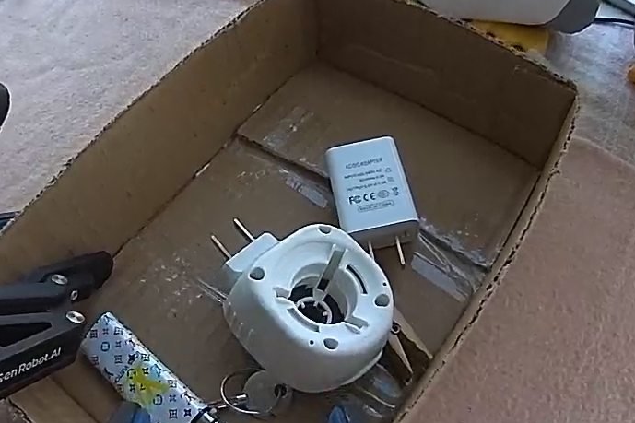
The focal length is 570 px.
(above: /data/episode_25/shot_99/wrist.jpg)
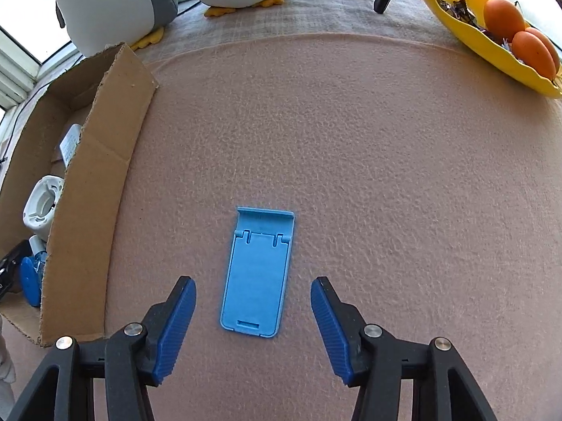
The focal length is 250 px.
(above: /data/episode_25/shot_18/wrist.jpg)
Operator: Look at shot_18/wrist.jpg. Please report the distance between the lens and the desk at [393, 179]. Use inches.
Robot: 6
